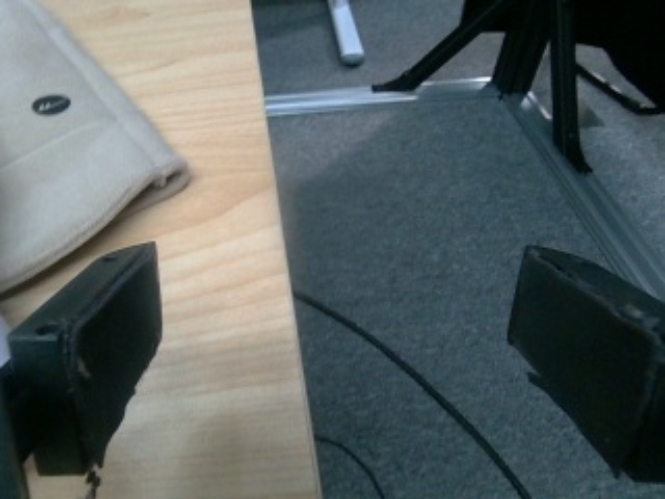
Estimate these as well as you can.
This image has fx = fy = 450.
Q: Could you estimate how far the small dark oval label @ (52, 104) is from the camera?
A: 0.192 m.
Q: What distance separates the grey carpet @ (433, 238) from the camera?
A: 1.006 m.
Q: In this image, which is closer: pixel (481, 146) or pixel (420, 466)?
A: Pixel (420, 466).
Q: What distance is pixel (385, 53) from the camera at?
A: 1.527 m.
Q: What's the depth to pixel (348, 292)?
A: 0.910 m.
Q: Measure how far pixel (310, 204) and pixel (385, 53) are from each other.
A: 0.758 m.
